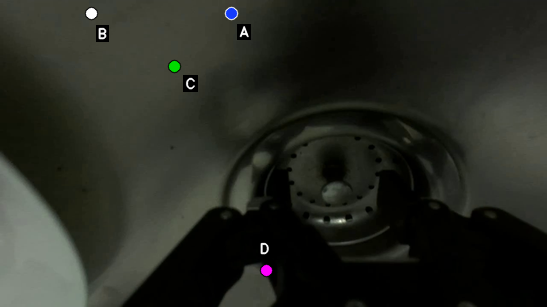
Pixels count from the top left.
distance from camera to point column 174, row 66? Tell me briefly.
Roughly 11.4 cm.
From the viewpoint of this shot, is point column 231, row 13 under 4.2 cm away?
no
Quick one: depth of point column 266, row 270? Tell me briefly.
Roughly 12.4 cm.
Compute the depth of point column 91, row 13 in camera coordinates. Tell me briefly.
It's roughly 10.4 cm from the lens.
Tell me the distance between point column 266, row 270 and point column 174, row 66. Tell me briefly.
Estimated: 8.5 cm.
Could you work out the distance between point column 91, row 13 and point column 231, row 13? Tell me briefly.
They're about 4.7 cm apart.
